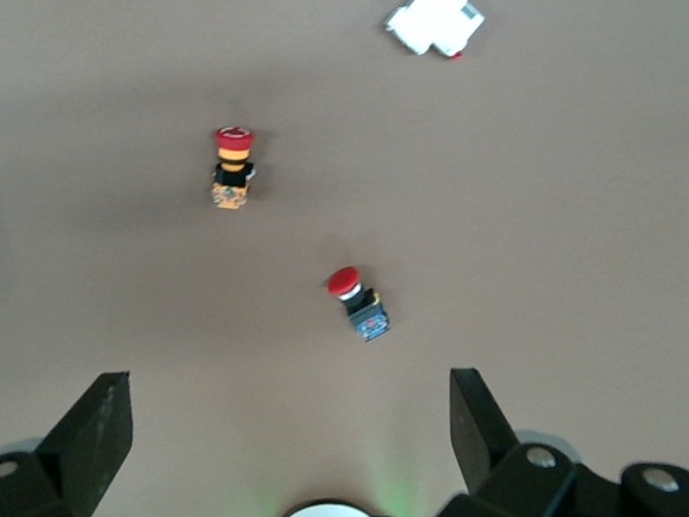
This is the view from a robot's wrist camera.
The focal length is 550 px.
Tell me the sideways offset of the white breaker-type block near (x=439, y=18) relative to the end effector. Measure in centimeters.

Right: 11.7 cm

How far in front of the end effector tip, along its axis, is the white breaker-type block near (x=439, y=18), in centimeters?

34.8 cm

